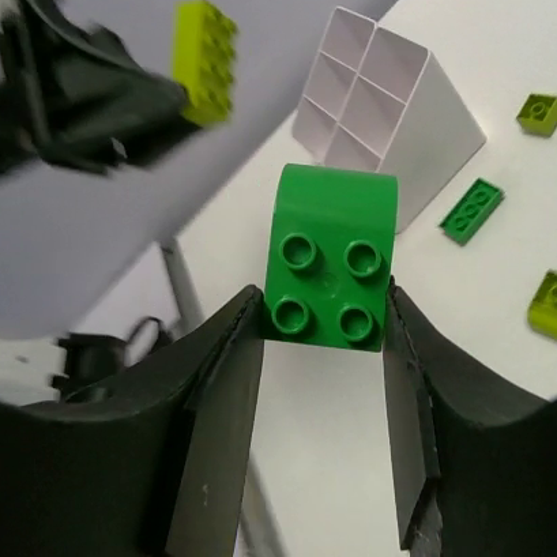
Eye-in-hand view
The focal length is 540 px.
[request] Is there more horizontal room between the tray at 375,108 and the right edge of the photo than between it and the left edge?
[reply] no
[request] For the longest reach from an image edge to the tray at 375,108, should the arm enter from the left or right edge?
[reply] left
